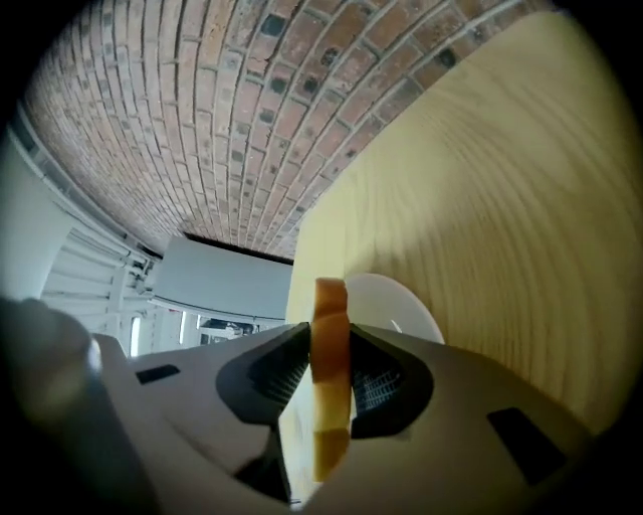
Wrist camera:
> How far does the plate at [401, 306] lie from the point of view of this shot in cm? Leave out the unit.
9.8
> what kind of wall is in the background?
It's a brick wall, mostly reddish with some darker bricks.
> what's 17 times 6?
102
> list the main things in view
gripper, orange-yellow block, white dish, wooden table, brick wall
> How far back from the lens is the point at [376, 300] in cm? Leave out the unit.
12.2
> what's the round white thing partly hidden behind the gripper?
It looks like a white plate or shallow bowl.
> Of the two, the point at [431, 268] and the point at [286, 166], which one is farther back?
point at [286, 166]
